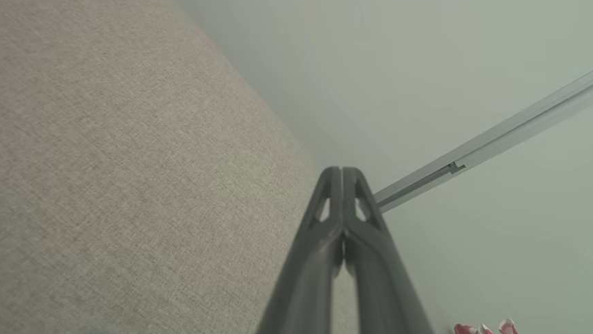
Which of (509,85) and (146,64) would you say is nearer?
(146,64)

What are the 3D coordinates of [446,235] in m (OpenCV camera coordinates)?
(0.378, 0.178, 0.836)

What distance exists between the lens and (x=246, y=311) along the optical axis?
0.707 feet

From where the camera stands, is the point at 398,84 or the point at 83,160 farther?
the point at 398,84

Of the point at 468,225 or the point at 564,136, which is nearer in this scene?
the point at 564,136

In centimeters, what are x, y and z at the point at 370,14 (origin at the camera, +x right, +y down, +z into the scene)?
(13.1, -27.4, 57.7)

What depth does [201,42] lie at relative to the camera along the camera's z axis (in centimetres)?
34.4

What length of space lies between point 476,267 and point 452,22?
2.135ft

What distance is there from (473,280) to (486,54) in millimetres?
631

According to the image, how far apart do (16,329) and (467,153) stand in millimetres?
739

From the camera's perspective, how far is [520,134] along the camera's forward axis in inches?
25.50

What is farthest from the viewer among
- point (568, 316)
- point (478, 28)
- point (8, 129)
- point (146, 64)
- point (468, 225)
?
point (568, 316)

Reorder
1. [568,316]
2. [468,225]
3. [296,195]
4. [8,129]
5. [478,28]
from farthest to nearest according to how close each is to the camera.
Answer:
[568,316], [468,225], [478,28], [296,195], [8,129]

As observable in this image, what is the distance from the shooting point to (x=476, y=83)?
605 millimetres

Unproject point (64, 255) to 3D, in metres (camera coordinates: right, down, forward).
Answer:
(-0.100, 0.038, 0.164)

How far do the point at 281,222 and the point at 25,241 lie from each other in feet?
0.536

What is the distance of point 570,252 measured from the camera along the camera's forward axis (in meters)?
0.777

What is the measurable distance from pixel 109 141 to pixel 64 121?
2.4 cm

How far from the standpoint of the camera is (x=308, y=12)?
599mm

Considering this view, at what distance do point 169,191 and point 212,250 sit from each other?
44 millimetres

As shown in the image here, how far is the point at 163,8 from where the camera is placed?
12.82 inches

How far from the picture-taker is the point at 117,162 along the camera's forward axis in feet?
0.670

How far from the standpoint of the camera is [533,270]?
2.746 ft
